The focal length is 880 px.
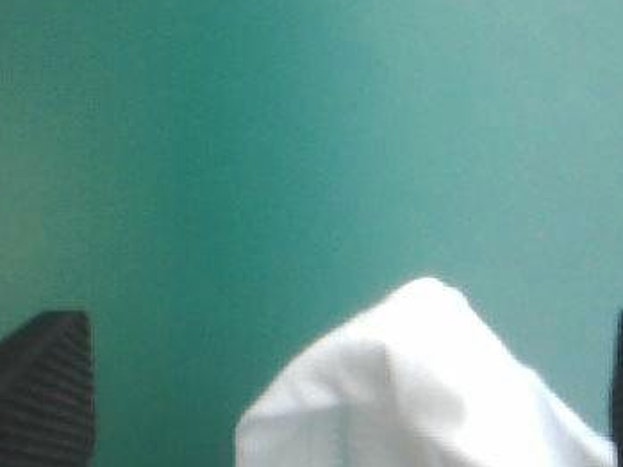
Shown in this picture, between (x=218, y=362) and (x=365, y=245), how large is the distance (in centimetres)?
4.7

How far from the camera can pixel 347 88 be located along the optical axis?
0.25 meters

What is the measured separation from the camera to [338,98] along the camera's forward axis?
9.82 inches

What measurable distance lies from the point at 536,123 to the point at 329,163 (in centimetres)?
5.9

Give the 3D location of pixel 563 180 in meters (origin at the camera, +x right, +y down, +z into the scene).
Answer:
(0.068, -0.014, 0.235)

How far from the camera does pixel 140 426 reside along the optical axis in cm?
22.1

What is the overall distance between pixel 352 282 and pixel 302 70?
0.07m

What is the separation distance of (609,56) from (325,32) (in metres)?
0.08

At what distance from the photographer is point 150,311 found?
23.1 centimetres

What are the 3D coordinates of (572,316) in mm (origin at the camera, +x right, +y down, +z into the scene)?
(65, 21, 221)

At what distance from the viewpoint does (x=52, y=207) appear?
24.4cm

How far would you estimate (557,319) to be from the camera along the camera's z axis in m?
0.22

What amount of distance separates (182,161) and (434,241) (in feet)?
0.24

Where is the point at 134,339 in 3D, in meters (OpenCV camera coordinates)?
(-0.044, 0.026, 0.229)

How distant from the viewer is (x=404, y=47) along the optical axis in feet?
0.83

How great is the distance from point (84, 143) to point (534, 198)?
0.411ft

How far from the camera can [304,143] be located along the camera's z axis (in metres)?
0.24

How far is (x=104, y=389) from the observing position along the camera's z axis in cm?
22.4
